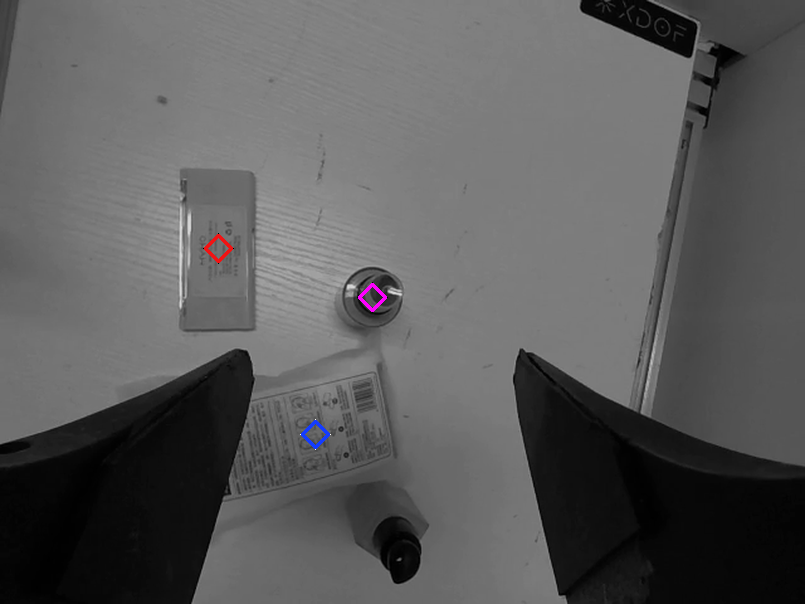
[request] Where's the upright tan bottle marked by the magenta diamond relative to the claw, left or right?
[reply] Left
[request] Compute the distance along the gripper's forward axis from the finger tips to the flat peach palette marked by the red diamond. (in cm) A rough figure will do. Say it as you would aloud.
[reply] Fifteen centimetres
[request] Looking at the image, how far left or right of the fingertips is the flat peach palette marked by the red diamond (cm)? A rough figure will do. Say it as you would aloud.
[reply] Eleven centimetres to the left
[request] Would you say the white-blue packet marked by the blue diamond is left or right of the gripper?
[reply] Left
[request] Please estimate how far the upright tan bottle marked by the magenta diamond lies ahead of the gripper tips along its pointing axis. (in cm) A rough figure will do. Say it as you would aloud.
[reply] Nine centimetres
